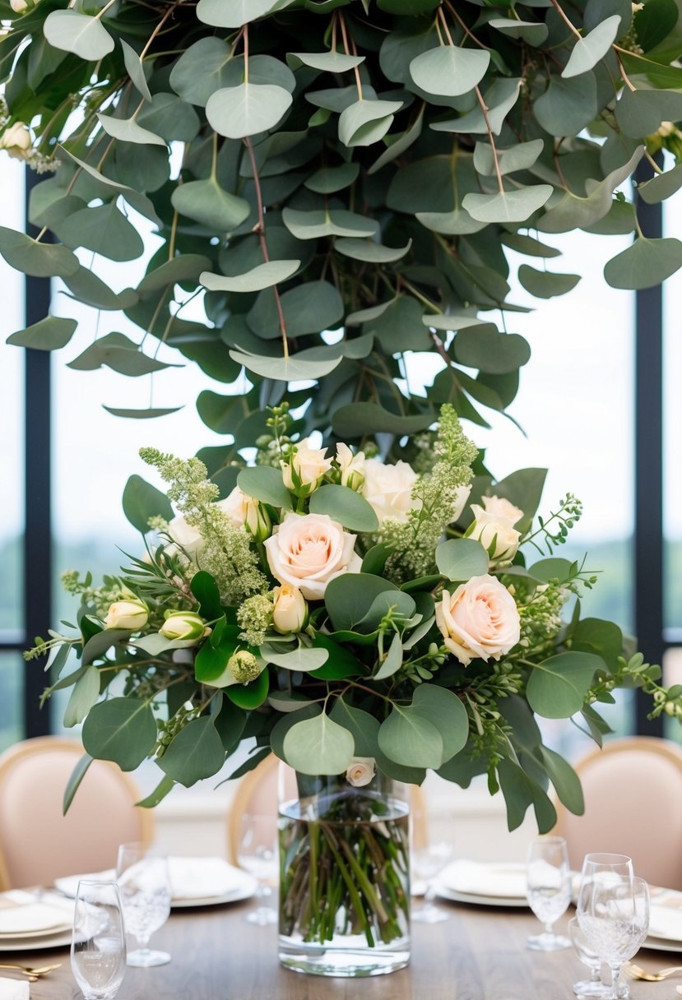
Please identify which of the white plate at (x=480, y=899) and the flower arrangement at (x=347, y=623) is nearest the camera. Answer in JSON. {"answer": "flower arrangement"}
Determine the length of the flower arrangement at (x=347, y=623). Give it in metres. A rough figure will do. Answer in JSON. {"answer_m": 0.6}
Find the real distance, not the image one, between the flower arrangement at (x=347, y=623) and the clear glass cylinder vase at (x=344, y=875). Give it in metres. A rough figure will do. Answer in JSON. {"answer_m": 0.3}
